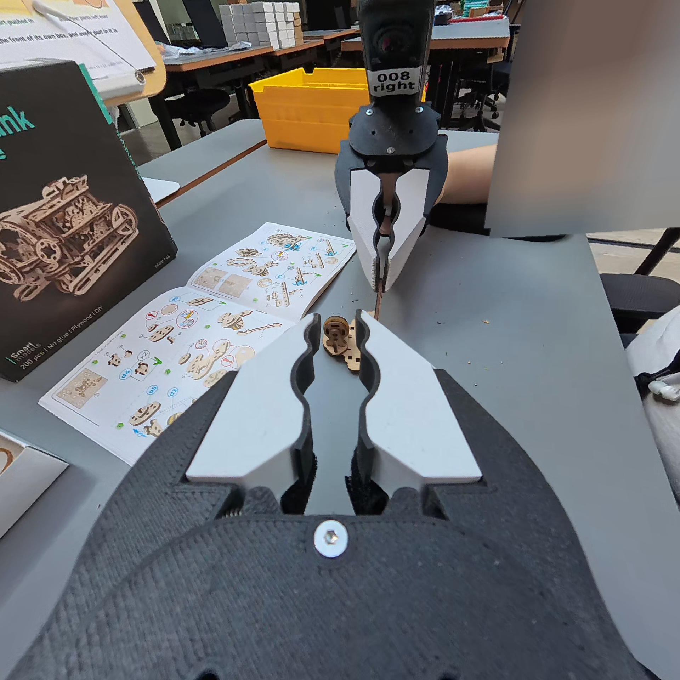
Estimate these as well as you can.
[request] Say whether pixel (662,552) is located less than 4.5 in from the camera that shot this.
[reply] nope
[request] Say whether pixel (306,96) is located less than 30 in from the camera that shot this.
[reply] yep
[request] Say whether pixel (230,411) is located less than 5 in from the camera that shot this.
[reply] yep
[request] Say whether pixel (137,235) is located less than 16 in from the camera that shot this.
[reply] yep
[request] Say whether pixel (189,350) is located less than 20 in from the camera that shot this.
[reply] yep
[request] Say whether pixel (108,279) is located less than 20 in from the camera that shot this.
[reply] yep
